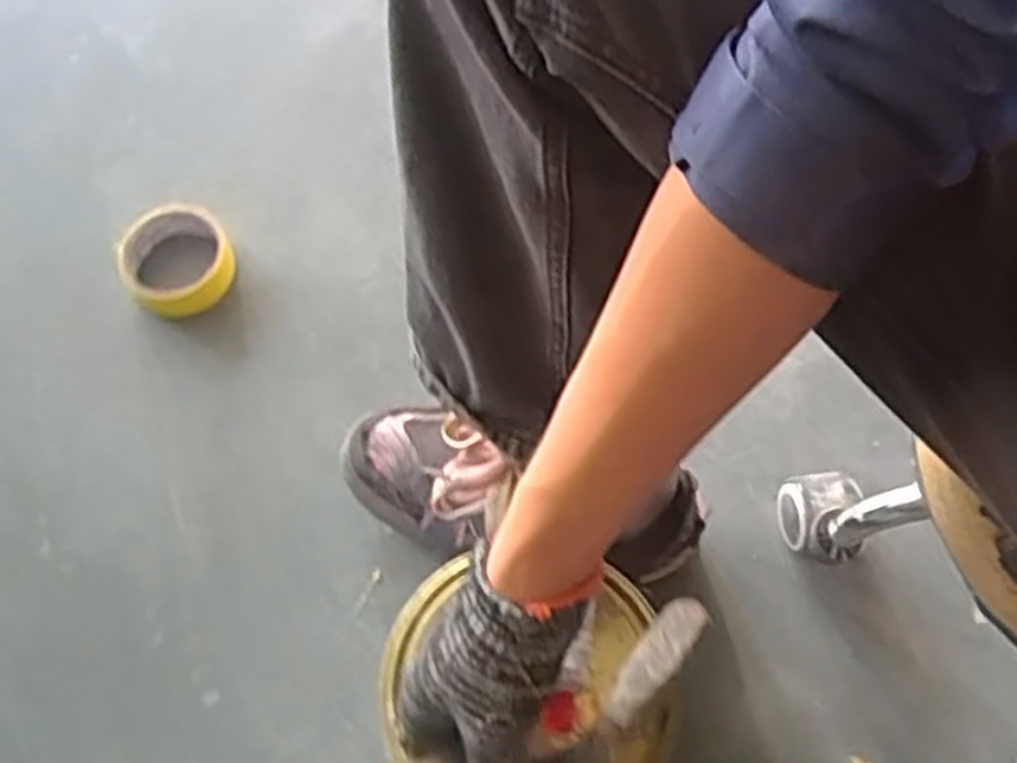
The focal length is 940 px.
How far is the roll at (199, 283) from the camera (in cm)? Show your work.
Edge pixels: (116, 261), (237, 261)
Physical size ~ 10.1 cm
Apparent size = 237 - 116 = 121 px
Distance from the camera = focal length * physical size / apparent size = 940 * 10.1 / 121 = 78.5 cm
